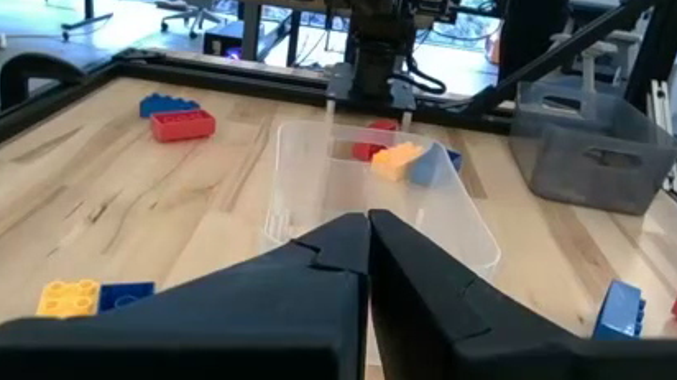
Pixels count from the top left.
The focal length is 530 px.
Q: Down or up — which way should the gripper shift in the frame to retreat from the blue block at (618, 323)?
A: up
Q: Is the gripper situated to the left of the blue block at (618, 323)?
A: yes
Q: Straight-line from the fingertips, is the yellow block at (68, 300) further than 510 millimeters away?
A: no
